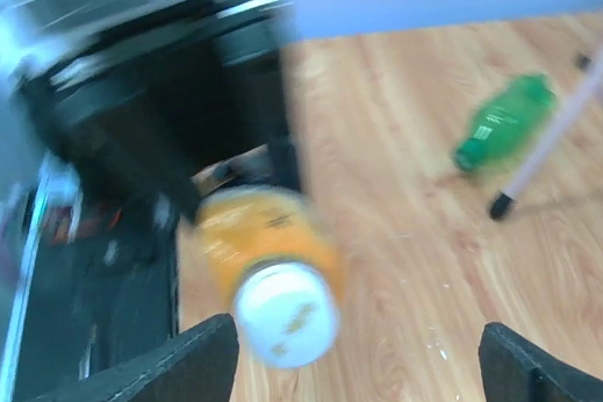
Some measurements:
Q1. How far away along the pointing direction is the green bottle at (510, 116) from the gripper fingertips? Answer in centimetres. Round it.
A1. 38 cm.

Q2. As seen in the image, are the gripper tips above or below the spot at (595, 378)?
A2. Above.

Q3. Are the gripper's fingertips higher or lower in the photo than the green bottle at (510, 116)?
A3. Lower.

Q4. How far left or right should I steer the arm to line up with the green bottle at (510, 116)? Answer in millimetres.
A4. 146 mm right.

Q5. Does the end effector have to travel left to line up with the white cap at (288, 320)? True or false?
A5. True.

